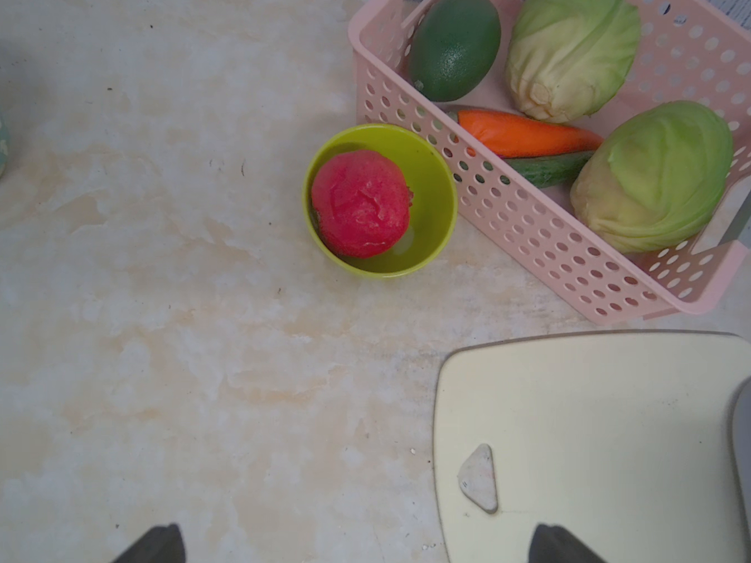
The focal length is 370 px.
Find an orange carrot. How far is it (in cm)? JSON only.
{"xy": [527, 132], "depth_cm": 29.9}
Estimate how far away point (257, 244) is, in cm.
30.5
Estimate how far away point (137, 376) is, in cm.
28.0
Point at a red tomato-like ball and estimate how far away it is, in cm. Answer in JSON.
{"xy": [359, 210], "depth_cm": 24.6}
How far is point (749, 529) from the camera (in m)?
0.278
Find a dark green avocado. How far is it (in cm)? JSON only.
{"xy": [454, 46], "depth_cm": 29.0}
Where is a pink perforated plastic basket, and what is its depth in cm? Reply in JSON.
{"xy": [521, 231], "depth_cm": 27.7}
